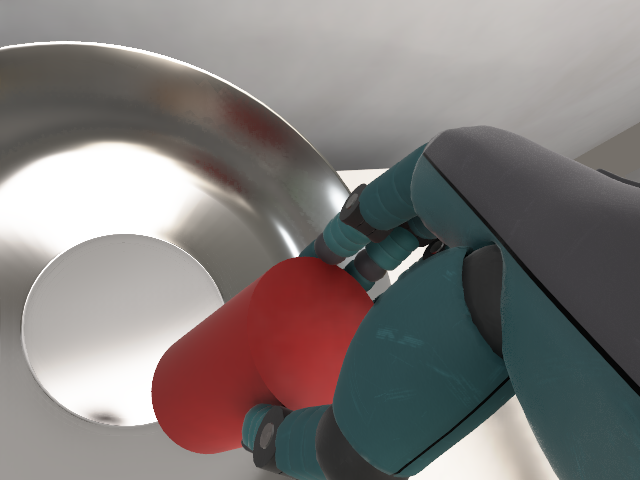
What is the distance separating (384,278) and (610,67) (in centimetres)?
109.7

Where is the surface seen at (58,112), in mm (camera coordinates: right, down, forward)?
(-183, -89, 329)

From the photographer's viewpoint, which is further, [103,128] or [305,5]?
[305,5]

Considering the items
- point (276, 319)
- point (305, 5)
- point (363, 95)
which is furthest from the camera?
point (363, 95)

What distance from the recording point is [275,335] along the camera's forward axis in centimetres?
15.6

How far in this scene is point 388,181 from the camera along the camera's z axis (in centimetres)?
14.6

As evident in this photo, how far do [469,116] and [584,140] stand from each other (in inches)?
37.21

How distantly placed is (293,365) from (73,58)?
0.270m

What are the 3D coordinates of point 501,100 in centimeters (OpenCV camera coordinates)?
(41.3, -31.7, 107.1)

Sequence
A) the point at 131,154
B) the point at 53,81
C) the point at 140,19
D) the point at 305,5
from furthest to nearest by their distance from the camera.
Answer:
1. the point at 305,5
2. the point at 140,19
3. the point at 131,154
4. the point at 53,81

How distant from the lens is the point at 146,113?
0.369 m

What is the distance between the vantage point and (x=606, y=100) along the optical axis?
1.389 m

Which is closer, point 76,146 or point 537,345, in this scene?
point 537,345

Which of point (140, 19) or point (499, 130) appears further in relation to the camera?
point (140, 19)

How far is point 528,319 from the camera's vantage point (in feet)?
0.217

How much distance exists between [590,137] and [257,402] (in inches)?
77.13

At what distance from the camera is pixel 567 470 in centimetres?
6.3

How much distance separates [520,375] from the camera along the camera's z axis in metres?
0.069

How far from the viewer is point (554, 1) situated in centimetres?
75.7

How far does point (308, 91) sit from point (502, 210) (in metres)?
0.685

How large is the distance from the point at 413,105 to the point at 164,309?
2.305 feet

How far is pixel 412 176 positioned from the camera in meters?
0.124

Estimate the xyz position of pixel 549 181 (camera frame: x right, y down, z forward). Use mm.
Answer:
(40, -10, 82)
